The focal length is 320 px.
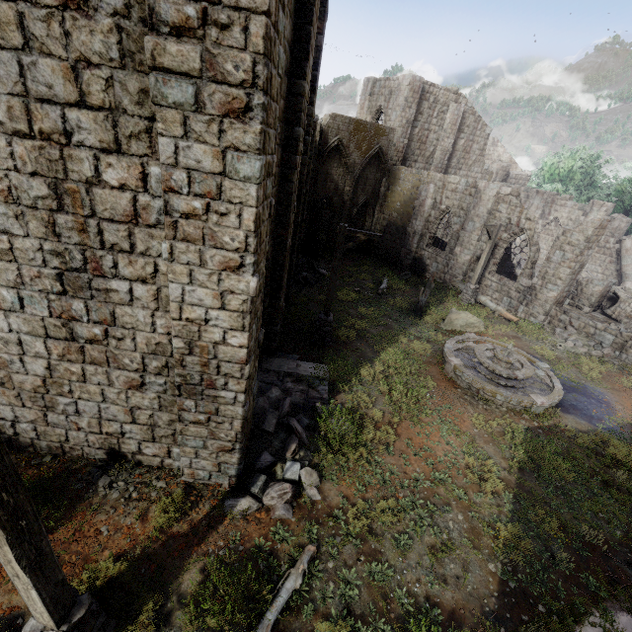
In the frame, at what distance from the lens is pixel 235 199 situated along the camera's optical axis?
169 inches

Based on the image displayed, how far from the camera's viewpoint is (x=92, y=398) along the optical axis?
253 inches

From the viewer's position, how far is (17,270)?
5.20m

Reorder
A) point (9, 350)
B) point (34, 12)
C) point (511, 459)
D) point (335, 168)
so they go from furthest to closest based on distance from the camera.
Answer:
point (335, 168)
point (511, 459)
point (9, 350)
point (34, 12)

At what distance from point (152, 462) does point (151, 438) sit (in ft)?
2.54

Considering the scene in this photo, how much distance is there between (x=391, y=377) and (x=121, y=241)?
9.26 meters

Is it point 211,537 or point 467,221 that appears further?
point 467,221

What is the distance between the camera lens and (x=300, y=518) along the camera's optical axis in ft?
21.7

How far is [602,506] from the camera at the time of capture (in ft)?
25.3

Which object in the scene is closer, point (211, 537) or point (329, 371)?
point (211, 537)

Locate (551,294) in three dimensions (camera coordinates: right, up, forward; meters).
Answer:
(12.24, 1.10, 16.42)

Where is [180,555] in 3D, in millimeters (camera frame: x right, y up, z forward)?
(-2489, -4390, 5793)

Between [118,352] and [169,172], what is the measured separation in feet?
11.6

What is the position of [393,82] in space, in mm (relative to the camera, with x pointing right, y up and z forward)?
(6037, 18188, 24609)

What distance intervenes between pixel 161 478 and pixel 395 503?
523 centimetres

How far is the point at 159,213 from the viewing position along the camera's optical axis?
4688 mm

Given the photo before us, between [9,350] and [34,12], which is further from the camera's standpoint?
[9,350]

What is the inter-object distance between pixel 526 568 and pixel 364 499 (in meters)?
3.31

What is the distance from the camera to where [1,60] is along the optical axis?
3.88 m

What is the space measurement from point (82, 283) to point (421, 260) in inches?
889

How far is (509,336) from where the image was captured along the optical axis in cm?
1548

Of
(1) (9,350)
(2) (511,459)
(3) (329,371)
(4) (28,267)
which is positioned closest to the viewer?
(4) (28,267)

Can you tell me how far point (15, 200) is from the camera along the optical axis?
4684 mm
